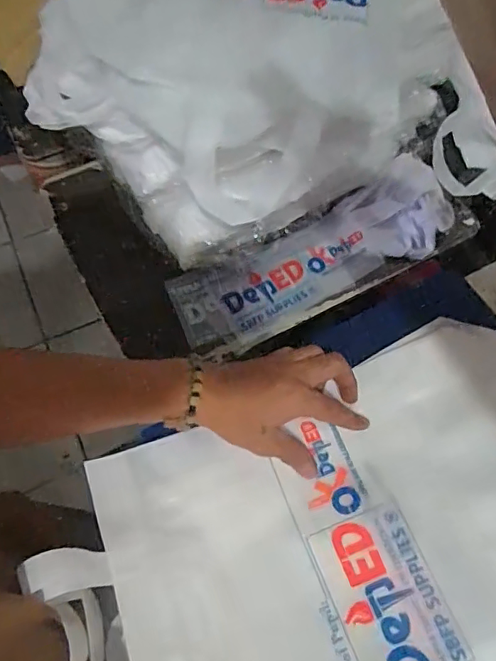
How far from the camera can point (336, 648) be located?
40.3 cm

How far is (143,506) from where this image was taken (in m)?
0.440

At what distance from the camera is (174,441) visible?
0.475 meters

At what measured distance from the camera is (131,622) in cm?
39.5

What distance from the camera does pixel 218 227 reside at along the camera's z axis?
0.673 metres

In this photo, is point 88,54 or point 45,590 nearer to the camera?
point 45,590

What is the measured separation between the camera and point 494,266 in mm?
720

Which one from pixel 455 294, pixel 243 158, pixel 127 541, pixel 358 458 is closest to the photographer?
pixel 127 541

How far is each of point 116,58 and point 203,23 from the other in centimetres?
10.4

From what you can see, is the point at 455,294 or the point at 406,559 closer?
the point at 406,559

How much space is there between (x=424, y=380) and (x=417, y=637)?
0.214m

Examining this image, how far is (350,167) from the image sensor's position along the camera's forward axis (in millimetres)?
717

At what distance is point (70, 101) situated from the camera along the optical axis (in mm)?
621

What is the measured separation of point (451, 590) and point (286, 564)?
0.133m

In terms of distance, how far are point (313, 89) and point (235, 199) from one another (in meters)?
0.181

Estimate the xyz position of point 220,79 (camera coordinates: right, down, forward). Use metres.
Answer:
(-0.029, -0.265, 0.548)

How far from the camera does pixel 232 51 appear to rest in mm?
560

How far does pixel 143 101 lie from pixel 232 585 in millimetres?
491

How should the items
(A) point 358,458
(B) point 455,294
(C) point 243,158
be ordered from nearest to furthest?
(A) point 358,458
(C) point 243,158
(B) point 455,294

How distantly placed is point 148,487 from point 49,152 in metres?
0.613

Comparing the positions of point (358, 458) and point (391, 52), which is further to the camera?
point (391, 52)

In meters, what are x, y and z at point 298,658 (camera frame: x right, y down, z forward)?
(0.039, 0.251, 0.398)

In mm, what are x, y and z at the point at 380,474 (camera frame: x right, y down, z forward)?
(118, 128, 464)
